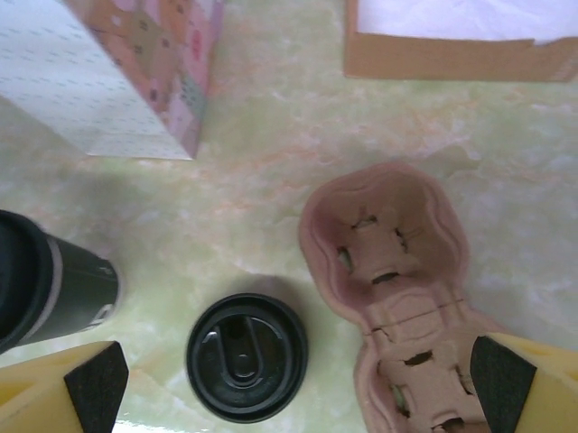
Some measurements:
[request] If you packed items into a bag while scanning the picture left to right, would the takeout coffee at (45, 280) go in after the loose lid at (246, 356)?
[reply] no
[request] If you slide a sheet of paper up over the printed photo from its bottom edge, which of the loose lid at (246, 356) or the takeout coffee at (45, 280) gets hidden first?
[reply] the loose lid
[request] If the wrist rolled 180 degrees so the camera is upside down, would the cup carrier at (397, 262) show up to the left or right of the takeout coffee at (45, 280)?
[reply] left
[request] To slide the cup carrier at (397, 262) toward the loose lid at (246, 356), which way should I push it, left or right, from the camera's view?
[reply] left
[request] Picture a shutter sliding down over the image from the top. Which gets covered first: the cup carrier at (397, 262) or the loose lid at (246, 356)?
[reply] the cup carrier
